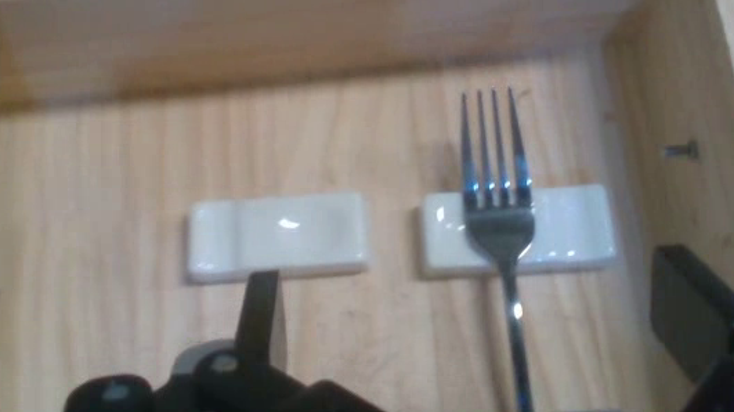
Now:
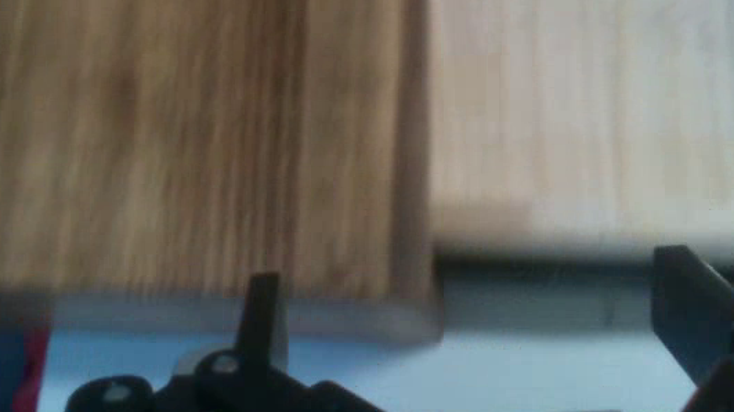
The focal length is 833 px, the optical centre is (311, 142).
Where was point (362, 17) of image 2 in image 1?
out of view
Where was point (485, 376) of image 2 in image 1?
out of view
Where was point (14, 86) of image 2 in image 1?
out of view
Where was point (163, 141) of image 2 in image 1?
out of view
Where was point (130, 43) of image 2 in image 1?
out of view
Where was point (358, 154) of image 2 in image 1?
out of view
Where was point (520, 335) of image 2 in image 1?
out of view
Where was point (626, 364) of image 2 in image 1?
out of view
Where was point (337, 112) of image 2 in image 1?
out of view
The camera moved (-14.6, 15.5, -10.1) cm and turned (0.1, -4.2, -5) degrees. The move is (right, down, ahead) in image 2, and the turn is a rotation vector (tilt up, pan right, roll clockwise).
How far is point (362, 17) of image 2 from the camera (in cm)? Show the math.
Match in image 1: out of view, so can't triangulate
Depth by eye ≈ 32.8 cm
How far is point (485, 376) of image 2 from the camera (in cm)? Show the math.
Match in image 1: out of view, so can't triangulate
Depth by eye ≈ 41.0 cm
